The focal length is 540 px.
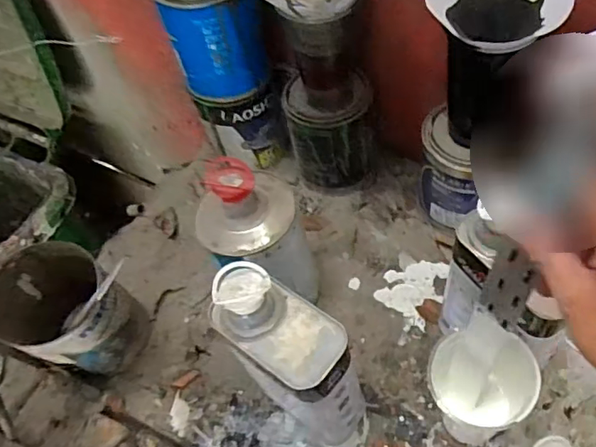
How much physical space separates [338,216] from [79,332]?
1.061 ft

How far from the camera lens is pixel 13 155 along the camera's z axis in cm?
108.5

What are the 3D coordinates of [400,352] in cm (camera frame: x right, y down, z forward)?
(11.5, 14.1, 58.2)

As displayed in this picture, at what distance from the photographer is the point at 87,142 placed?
4.115 ft

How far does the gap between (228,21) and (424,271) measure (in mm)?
350

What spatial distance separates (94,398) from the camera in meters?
0.614

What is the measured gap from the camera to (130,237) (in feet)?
2.344

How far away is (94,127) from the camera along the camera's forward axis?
1.222 metres

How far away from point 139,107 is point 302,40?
1.955 feet

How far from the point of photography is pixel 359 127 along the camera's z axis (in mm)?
642

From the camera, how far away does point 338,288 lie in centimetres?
63.8

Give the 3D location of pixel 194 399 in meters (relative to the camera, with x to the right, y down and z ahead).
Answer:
(-0.107, 0.190, 0.602)

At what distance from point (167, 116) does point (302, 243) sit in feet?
1.859

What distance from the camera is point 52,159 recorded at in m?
1.119

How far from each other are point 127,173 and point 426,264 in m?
0.887

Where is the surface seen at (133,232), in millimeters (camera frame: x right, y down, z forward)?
(-204, 11, 725)

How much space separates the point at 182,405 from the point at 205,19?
0.402 m

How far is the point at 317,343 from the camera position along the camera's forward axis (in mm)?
420
